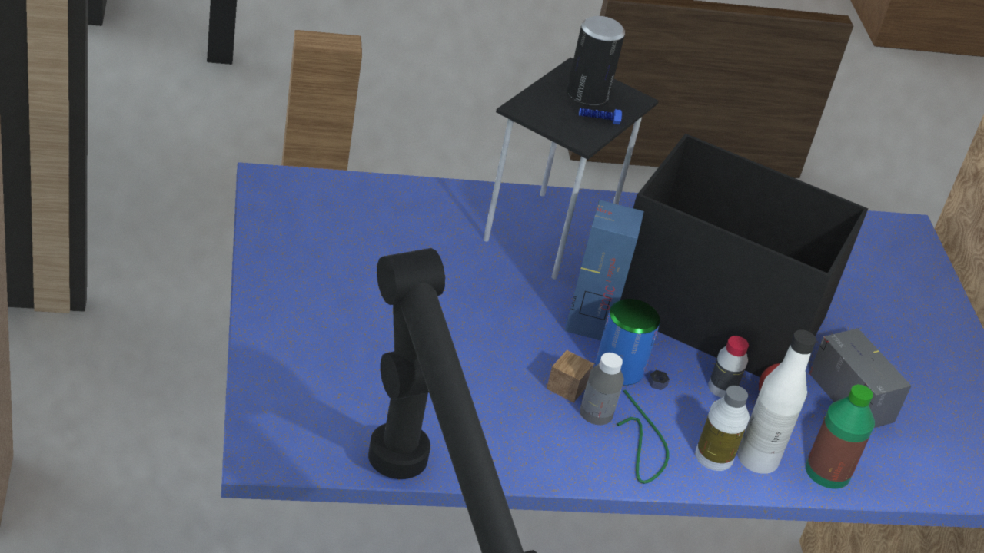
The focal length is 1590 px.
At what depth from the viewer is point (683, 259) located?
7.623 feet

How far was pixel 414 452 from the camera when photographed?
2.09 m

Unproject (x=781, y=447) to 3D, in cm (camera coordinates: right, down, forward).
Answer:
(40.0, 23.6, 218.9)

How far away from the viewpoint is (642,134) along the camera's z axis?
426.1 cm

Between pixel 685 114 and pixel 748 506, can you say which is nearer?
pixel 748 506

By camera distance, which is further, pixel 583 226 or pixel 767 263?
pixel 583 226

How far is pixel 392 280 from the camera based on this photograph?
194.6cm

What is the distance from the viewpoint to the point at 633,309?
227.3 centimetres

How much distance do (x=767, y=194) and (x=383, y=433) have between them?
734mm

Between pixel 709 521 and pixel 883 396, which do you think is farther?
pixel 709 521

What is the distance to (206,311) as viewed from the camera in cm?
359.6

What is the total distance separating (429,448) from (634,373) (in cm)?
35.8

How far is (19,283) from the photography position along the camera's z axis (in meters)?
3.46

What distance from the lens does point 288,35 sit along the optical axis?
4.55 meters

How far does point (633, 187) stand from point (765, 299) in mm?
1971

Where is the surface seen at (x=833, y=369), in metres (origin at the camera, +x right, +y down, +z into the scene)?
(0.505, 0.138, 2.343)

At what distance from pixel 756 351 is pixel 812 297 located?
13.9 centimetres
